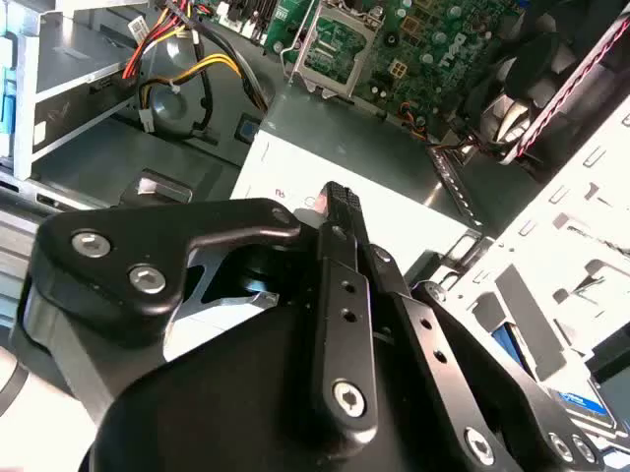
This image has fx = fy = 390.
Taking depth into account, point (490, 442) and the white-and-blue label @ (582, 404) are 39.3 centimetres apart.
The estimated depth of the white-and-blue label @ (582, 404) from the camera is 36.4 centimetres.
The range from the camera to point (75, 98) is 23.6 centimetres.
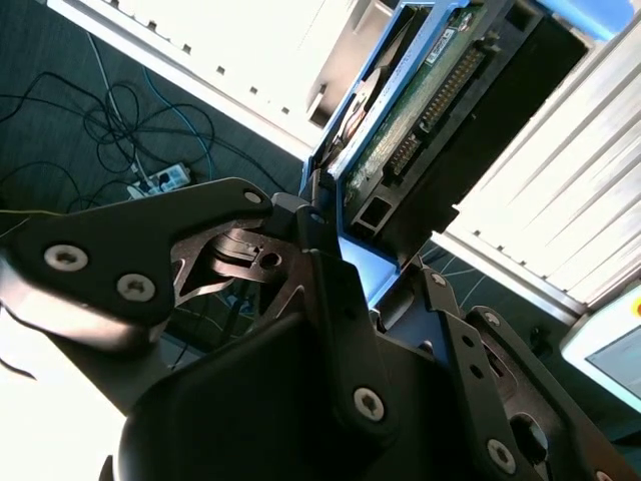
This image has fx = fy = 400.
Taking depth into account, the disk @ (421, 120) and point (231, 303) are 115.8 centimetres apart.
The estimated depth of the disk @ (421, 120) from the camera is 11.9 centimetres.
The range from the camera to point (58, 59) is 122.0 centimetres.
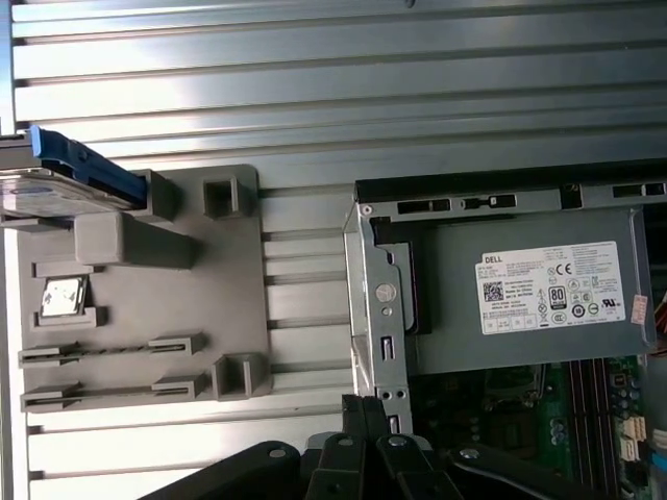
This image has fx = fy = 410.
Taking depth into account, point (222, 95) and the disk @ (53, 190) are 17.8 centimetres apart.
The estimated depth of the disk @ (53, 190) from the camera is 26.1 centimetres.
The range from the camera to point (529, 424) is 35.3 centimetres.
